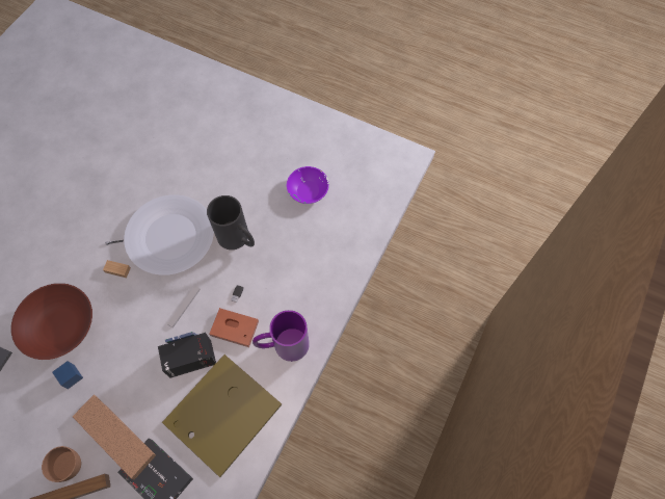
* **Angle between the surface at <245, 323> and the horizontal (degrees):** 0°
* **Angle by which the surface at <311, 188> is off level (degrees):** 1°
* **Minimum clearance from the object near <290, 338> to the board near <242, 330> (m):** 0.028 m
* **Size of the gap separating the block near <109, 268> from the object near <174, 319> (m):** 0.134 m
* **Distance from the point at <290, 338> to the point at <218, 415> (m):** 0.194 m
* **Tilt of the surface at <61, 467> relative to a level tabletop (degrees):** 0°
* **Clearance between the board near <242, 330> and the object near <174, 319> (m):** 0.060 m
